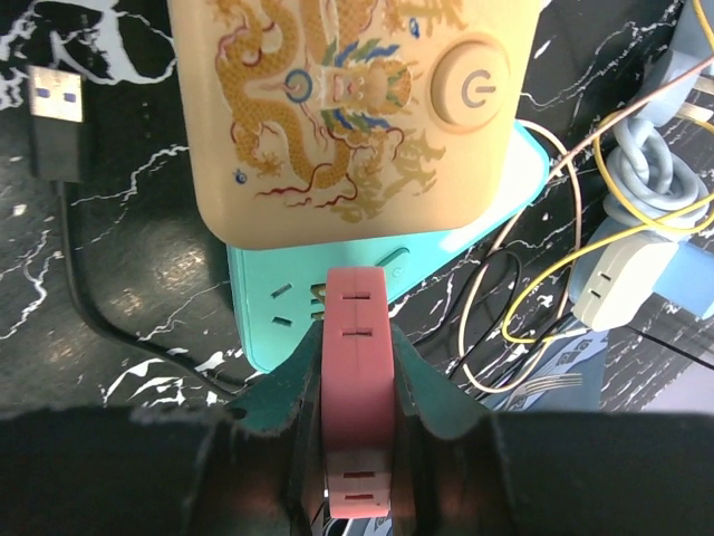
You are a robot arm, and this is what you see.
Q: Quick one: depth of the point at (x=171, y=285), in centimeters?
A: 16.4 cm.
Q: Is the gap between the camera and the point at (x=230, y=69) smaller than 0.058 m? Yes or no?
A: No.
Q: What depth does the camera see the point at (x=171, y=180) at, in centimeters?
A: Depth: 14.5 cm.
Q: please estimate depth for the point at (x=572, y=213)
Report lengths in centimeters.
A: 28.3 cm or so.
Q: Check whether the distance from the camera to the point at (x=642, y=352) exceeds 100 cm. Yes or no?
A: No.
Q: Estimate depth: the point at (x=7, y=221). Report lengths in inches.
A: Depth: 5.0 in.
